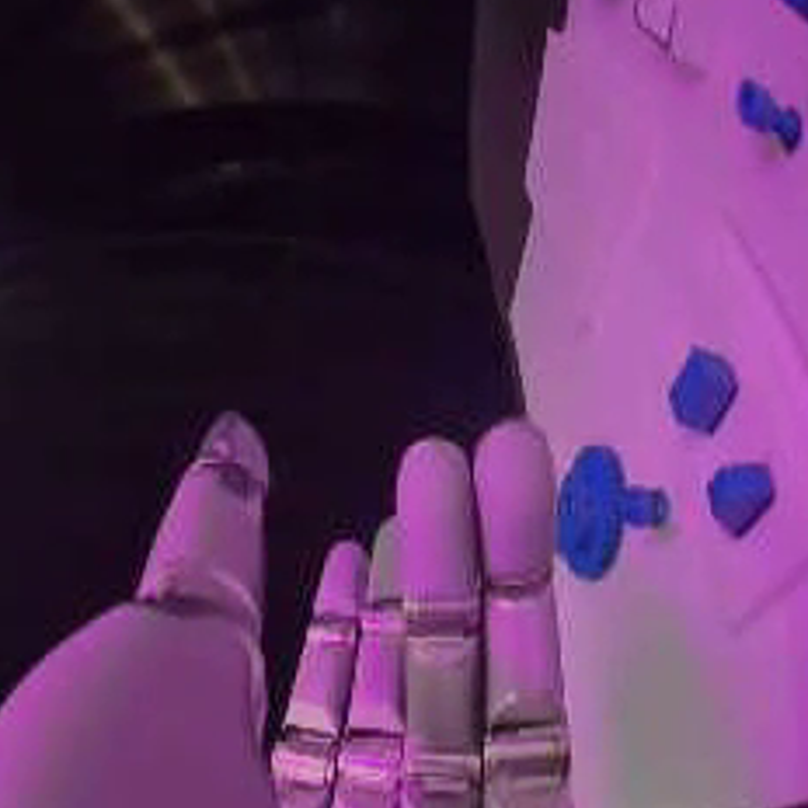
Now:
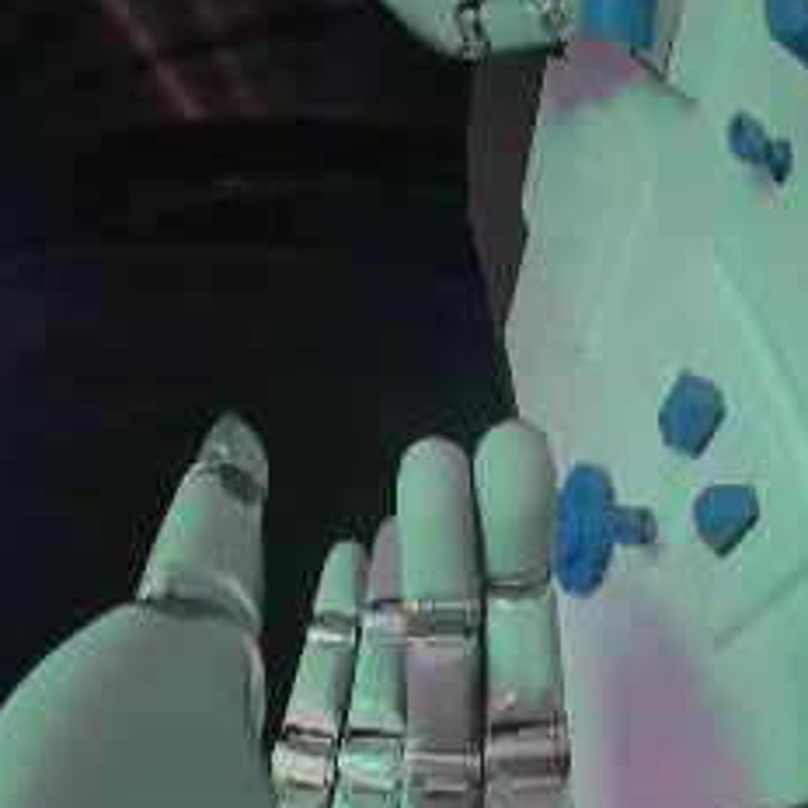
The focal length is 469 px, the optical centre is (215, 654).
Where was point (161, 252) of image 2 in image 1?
[161, 242]
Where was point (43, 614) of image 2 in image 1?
[46, 609]
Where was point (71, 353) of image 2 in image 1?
[71, 346]
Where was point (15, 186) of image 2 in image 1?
[13, 180]
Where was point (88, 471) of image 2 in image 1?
[90, 464]
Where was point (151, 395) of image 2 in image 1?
[152, 386]
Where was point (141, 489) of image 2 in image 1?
[142, 481]
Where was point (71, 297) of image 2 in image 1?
[70, 290]
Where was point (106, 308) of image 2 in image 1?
[105, 300]
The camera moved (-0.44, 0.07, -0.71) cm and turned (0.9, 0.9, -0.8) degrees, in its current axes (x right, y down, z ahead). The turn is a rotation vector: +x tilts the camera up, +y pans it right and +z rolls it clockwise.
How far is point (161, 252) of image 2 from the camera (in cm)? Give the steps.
In image 1: (161, 242)
Lens distortion: too large to triangulate
Depth by eye ≈ 100.2 cm
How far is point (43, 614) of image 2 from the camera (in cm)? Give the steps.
In image 1: (46, 609)
Lens distortion: small
Without the rotation = (46, 609) rotated by (-0.9, -0.9, 0.8) degrees = (38, 614)
Shift in x = 38 - 43 = -5 px, too small to triangulate
Depth by eye ≈ 79.6 cm
